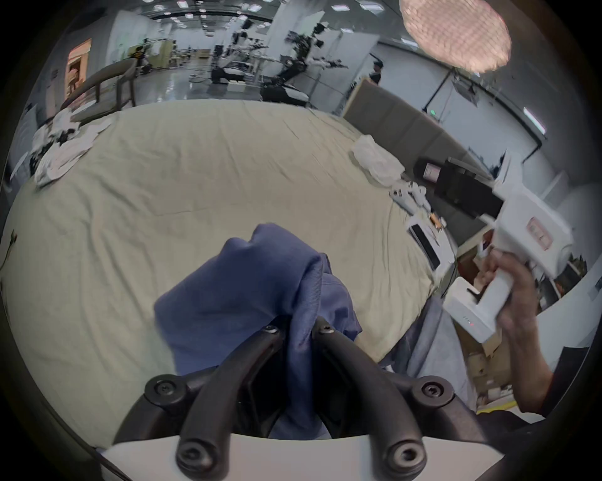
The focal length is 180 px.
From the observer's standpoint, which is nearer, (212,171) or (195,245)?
(195,245)

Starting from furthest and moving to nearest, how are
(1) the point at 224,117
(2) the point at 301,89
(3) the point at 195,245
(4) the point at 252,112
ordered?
(2) the point at 301,89, (4) the point at 252,112, (1) the point at 224,117, (3) the point at 195,245

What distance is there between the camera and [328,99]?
2.39 metres

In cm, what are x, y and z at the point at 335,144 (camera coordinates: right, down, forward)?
(14.4, -41.0, 67.5)

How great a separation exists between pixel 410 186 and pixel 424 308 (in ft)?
1.88

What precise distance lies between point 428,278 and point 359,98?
117.3cm

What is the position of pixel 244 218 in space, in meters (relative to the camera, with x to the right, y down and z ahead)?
(-0.104, -0.041, 0.312)

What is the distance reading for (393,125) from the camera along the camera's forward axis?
79.0 cm

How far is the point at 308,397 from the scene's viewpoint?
71 millimetres

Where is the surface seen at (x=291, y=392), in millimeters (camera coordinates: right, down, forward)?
(-5, 82, 73)

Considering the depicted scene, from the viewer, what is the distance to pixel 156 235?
0.23 metres

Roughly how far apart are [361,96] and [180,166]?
1.19 m

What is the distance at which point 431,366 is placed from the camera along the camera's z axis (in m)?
0.24

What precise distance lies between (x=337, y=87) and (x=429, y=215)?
2807mm

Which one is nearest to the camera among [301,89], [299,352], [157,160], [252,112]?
[299,352]

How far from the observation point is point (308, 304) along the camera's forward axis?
0.10 meters

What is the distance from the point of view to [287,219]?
1.144ft

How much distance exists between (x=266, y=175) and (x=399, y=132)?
861mm

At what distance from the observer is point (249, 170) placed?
0.39m

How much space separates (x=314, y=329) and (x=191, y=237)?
0.830 feet

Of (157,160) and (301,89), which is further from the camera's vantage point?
(301,89)

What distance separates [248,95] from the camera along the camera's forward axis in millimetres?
2248

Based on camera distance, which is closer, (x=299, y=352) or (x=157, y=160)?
(x=299, y=352)
